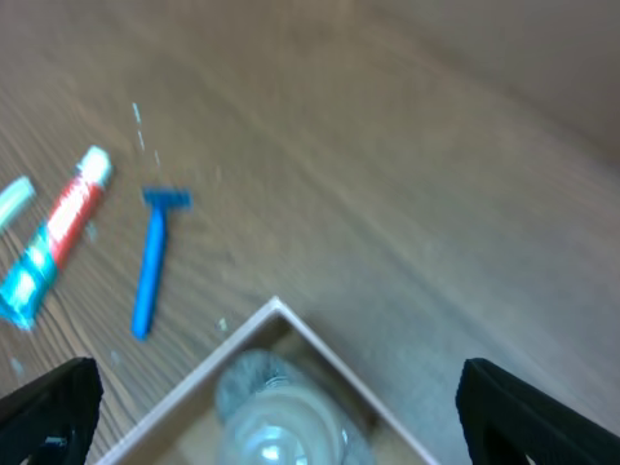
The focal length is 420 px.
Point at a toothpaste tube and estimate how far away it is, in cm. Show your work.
Position in the image: (34, 273)
Edges: (7, 319), (108, 158)
Apparent size = sqrt((108 - 7)^2 + (319 - 158)^2) = 190 px
Real size ≈ 14.6 cm
Depth = focal length * real size / apparent size = 420 * 14.6 / 190 = 32.3 cm
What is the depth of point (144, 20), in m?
0.414
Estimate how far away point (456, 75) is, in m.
0.349
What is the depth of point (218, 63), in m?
0.383
